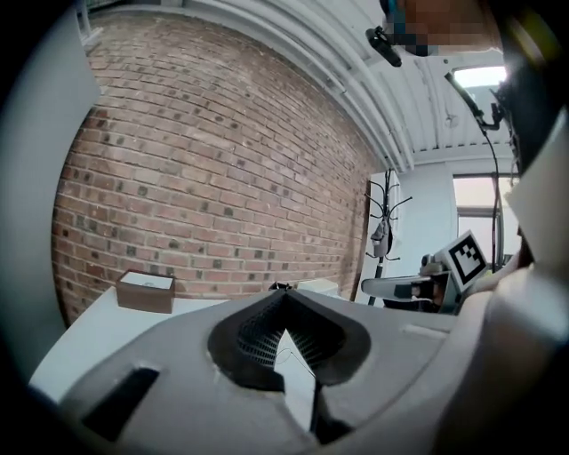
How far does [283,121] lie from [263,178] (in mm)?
414

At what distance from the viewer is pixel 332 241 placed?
100.0 centimetres

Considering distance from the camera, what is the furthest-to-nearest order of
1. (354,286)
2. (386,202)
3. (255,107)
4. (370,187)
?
(370,187) > (354,286) > (386,202) > (255,107)

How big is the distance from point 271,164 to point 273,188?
13.1 centimetres

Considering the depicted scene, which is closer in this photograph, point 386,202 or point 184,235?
point 184,235

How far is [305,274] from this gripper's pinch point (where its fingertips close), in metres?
0.800

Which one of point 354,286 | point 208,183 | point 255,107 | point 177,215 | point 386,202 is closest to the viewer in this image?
point 177,215

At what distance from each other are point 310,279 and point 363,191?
108.6cm

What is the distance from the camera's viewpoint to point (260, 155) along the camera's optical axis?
0.640 m

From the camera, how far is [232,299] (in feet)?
1.901

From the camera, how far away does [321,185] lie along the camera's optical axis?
35.84 inches

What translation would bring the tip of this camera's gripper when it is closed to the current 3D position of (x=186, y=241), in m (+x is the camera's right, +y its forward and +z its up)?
(-0.406, 0.360, -0.017)

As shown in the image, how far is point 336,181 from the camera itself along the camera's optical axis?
40.12 inches

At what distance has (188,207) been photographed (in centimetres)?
47.0

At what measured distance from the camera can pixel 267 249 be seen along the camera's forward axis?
68.4 cm

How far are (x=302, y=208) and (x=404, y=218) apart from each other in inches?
81.64

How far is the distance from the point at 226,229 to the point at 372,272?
4.327 ft

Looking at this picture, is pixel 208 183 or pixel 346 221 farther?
pixel 346 221

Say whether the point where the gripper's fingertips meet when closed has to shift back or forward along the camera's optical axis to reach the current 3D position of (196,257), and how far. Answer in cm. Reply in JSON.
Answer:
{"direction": "forward", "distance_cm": 38.4}

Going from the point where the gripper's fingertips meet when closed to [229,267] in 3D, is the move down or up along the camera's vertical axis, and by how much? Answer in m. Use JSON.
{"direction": "down", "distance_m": 0.145}

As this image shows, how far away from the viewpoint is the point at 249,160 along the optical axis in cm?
60.9

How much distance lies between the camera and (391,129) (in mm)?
1231

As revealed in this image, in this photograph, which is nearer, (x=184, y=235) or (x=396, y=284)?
(x=396, y=284)

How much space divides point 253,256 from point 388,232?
0.968m

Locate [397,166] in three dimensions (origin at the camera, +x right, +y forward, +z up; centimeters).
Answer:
(195.8, 181.6, 99.4)

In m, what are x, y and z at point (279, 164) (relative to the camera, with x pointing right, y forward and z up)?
(-0.029, 0.709, 0.328)

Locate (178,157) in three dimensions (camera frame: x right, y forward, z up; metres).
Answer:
(-0.434, 0.430, 0.270)
